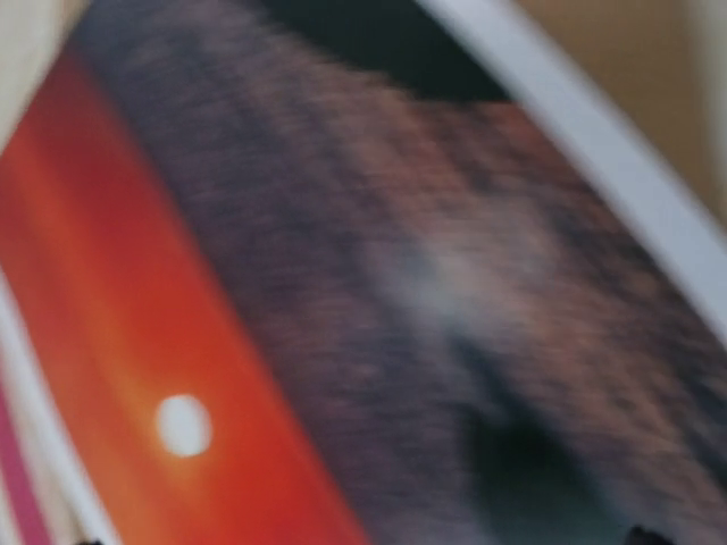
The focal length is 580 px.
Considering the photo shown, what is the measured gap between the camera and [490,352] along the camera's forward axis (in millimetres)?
178

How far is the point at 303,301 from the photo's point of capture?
0.693 feet

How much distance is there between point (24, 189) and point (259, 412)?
0.203m

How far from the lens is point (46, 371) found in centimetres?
28.9

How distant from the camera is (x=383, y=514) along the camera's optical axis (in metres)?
0.194

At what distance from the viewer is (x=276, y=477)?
0.216m

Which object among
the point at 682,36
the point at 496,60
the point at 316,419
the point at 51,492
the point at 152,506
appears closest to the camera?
the point at 682,36

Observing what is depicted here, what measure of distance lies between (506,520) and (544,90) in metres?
0.136

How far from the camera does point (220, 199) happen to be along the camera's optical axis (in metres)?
0.232

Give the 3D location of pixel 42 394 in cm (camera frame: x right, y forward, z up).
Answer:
(-17.3, 29.1, -6.7)

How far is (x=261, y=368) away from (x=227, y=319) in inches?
0.99

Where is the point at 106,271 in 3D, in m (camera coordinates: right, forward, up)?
(-0.121, 0.265, 0.001)

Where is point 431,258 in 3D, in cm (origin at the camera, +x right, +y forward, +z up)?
(2.4, 18.8, 0.5)

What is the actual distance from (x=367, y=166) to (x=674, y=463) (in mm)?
137

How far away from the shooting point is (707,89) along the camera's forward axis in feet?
0.488

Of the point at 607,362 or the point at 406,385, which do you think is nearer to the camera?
the point at 607,362

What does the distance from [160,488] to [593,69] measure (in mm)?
241

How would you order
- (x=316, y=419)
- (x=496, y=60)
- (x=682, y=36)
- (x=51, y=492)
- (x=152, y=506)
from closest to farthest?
(x=682, y=36), (x=496, y=60), (x=316, y=419), (x=152, y=506), (x=51, y=492)

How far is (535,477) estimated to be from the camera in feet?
0.556

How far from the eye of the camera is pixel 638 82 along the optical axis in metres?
0.158

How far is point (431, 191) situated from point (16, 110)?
10.95 inches

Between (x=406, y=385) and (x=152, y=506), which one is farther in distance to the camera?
(x=152, y=506)
